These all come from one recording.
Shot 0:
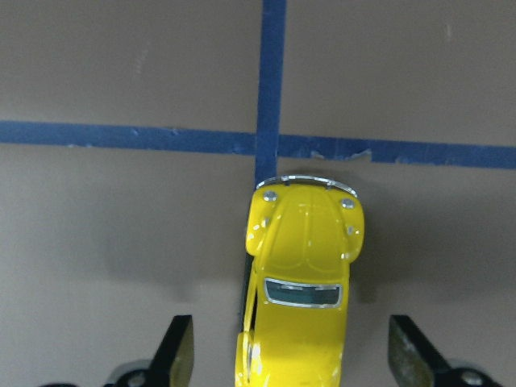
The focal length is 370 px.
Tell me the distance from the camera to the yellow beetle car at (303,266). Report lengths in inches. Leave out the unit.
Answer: 5.3
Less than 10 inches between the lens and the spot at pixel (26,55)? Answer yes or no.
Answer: Yes.
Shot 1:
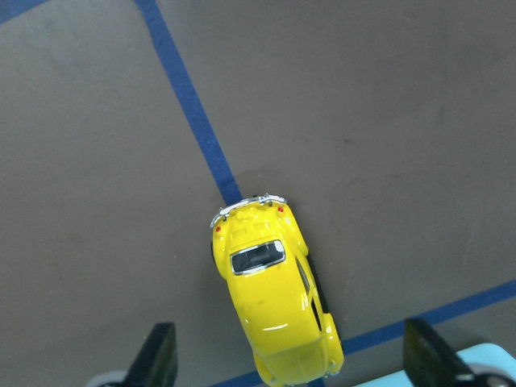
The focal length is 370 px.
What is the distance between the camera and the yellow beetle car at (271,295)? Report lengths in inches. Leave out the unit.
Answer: 6.8
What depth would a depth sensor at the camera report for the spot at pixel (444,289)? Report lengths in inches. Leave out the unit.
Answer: 8.2
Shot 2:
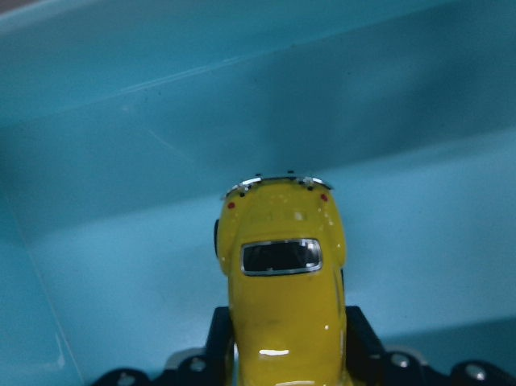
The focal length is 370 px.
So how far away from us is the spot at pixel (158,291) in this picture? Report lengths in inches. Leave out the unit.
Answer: 8.1
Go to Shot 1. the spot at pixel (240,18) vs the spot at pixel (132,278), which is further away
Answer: spot at pixel (132,278)
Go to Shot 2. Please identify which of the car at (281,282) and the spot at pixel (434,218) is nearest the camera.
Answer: car at (281,282)
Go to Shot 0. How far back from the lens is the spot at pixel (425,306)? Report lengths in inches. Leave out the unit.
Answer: 7.1
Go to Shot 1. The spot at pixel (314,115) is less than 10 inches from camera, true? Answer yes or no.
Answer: Yes.
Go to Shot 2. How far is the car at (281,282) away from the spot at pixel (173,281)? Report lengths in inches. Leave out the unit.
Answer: 3.8
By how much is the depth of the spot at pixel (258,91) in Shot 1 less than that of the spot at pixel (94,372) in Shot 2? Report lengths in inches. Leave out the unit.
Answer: 1.3
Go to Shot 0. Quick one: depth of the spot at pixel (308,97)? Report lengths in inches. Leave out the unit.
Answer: 6.4
